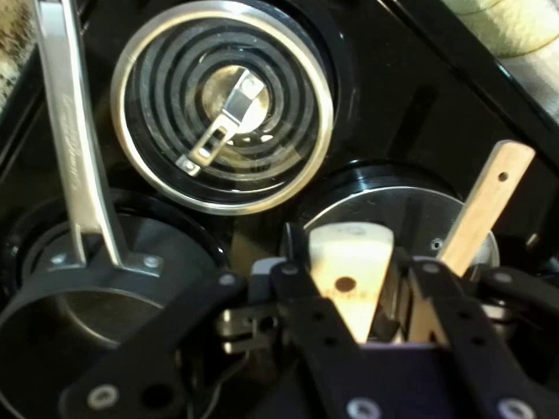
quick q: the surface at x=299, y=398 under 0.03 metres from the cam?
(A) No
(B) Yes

A

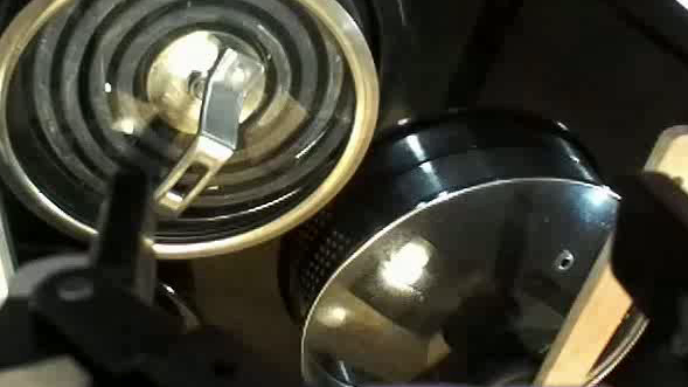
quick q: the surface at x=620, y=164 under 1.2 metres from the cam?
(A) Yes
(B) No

A

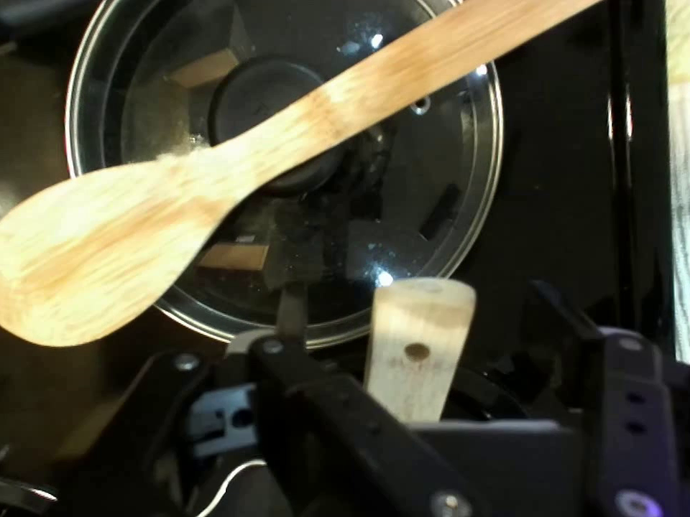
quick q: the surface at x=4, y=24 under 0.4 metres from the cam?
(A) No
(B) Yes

B

